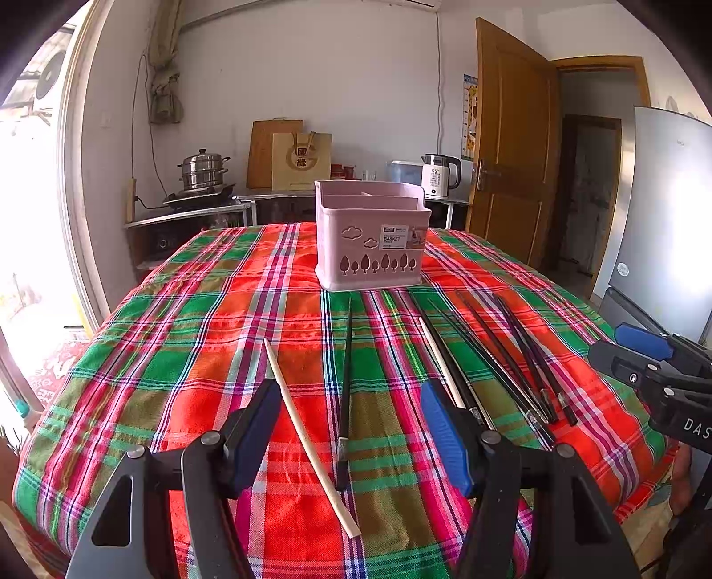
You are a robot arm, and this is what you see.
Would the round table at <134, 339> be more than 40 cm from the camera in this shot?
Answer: no
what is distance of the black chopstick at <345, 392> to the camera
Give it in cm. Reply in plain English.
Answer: The camera sees the black chopstick at <345, 392> at a depth of 21 cm.
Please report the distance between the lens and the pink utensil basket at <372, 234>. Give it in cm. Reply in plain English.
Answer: The pink utensil basket at <372, 234> is at a depth of 34 cm.
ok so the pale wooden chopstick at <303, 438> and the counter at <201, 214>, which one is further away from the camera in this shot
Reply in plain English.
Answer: Out of the pale wooden chopstick at <303, 438> and the counter at <201, 214>, the one further from the camera is the counter.
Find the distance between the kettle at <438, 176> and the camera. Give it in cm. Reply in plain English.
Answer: The estimated depth of the kettle at <438, 176> from the camera is 122 cm.
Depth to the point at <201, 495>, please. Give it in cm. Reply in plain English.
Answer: The camera sees the point at <201, 495> at a depth of 5 cm.
